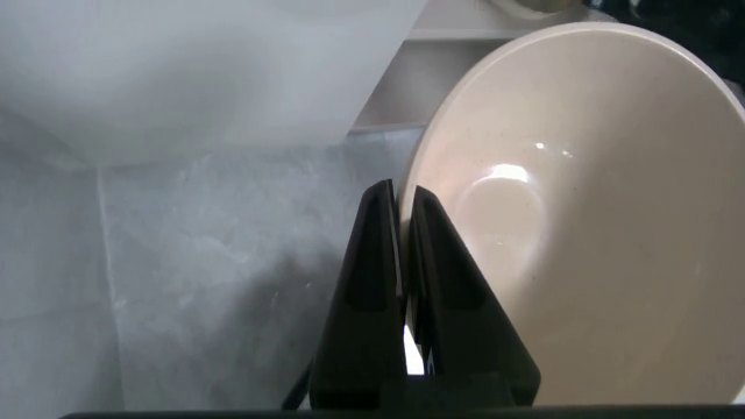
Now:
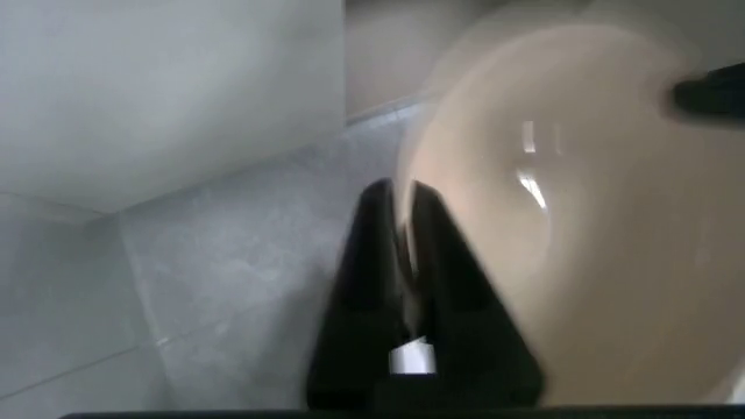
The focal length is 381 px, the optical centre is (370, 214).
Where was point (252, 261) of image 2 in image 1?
[226, 241]
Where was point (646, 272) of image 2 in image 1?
[604, 286]
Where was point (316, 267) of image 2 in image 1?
[287, 257]
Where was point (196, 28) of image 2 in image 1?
[293, 40]
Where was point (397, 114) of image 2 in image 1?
[384, 135]
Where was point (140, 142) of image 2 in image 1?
[180, 112]
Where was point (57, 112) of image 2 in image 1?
[141, 73]
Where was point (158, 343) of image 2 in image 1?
[116, 305]
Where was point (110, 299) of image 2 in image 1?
[81, 252]
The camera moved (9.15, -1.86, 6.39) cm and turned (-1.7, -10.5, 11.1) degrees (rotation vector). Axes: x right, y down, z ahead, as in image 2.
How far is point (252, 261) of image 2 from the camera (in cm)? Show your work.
Same point in image 1: (226, 241)
Lens distortion: small
With the camera's turn undone = (226, 241) rotated by (1.7, 10.5, -11.1) degrees = (308, 248)
Disparity in x = 308 - 252 = 56 px
Pixels from centre = 308 - 370 = -62 px
Depth = (focal length * move right - pixels from centre * move ahead) / disparity = (381 * 9.15 - (-62) * 6.39) / 56 = (3486.15 - (-396.18)) / 56 = 3882.33 / 56 = 69.3 cm
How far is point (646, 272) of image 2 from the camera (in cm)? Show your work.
Same point in image 1: (604, 286)
Lens distortion: small
With the camera's turn undone = (604, 286) rotated by (1.7, 10.5, -11.1) degrees = (723, 224)
Disparity in x = 723 - 646 = 77 px
Pixels from centre = 723 - 370 = 353 px
Depth = (focal length * move right - pixels from centre * move ahead) / disparity = (381 * 9.15 - 353 * 6.39) / 77 = (3486.15 - 2255.67) / 77 = 1230.48 / 77 = 16.0 cm
